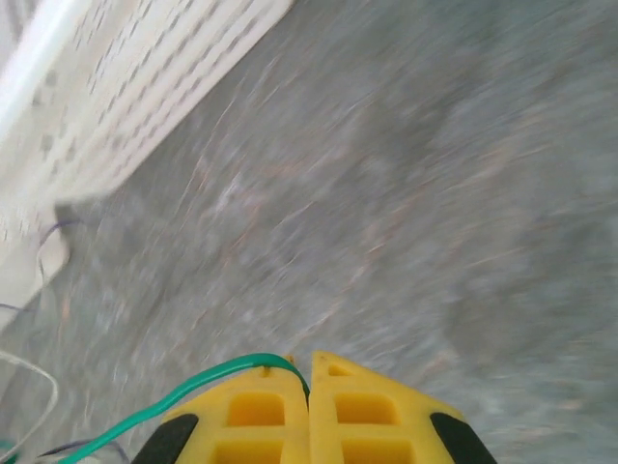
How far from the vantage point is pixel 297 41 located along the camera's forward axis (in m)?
0.192

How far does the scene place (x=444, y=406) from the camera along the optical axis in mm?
66

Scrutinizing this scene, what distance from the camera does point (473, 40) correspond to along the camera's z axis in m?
0.147

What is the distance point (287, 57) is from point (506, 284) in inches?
5.89

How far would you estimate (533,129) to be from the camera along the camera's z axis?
0.135 metres

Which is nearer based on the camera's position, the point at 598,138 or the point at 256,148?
the point at 598,138

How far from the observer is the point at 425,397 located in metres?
0.069

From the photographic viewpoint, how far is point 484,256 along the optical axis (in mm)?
143

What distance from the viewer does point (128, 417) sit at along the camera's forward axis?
0.846ft

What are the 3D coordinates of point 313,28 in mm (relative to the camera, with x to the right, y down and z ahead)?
(0, -100, 187)

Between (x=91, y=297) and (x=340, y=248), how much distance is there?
22.4cm

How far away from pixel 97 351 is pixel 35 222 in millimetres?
109

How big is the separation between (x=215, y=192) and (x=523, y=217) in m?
0.159

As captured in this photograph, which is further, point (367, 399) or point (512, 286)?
point (512, 286)

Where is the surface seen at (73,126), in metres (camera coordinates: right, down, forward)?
(-0.106, -0.046, 0.166)

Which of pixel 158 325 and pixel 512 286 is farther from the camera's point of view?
pixel 158 325

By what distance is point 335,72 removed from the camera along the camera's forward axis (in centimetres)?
18.0
